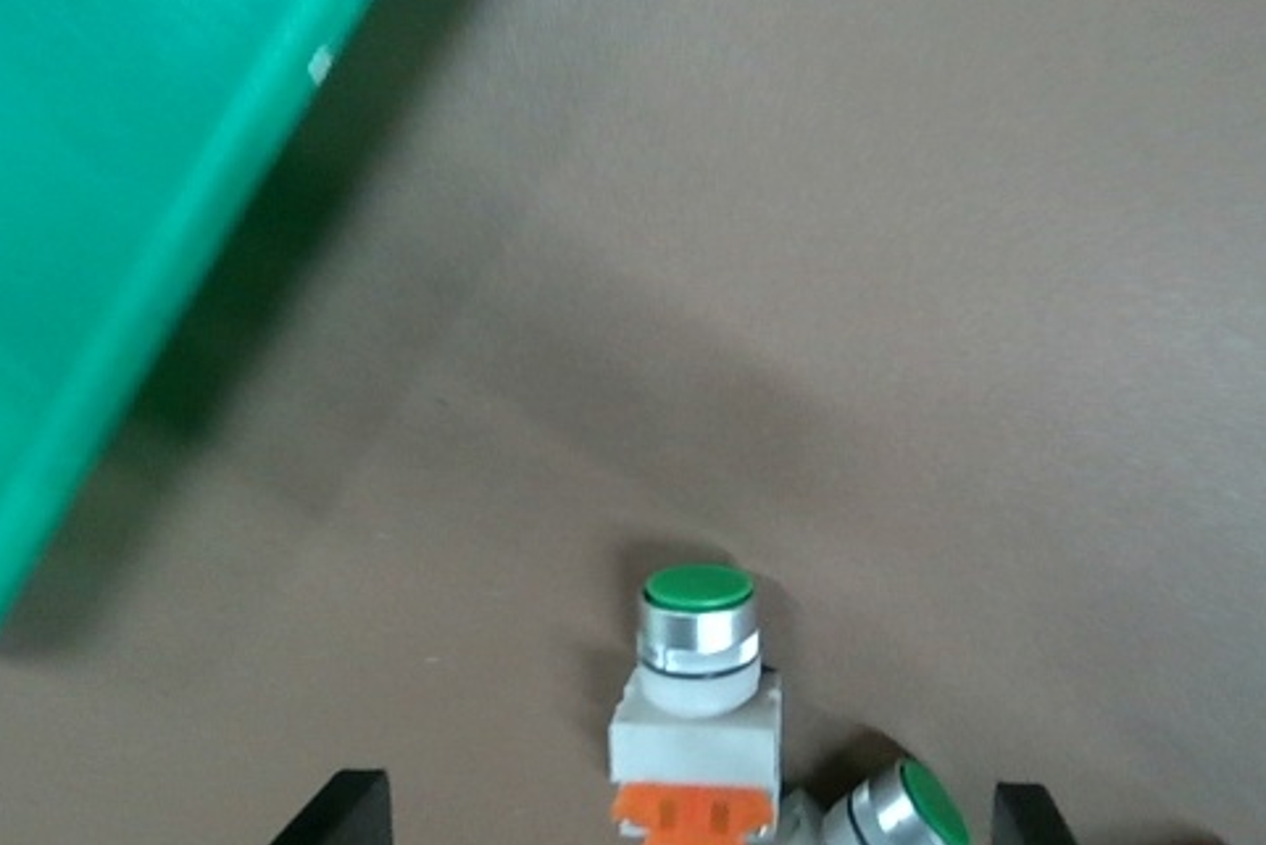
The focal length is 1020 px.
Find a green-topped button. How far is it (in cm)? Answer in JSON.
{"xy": [693, 588], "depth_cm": 23.2}
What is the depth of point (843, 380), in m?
0.233
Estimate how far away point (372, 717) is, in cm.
26.2
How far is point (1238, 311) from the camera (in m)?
0.222
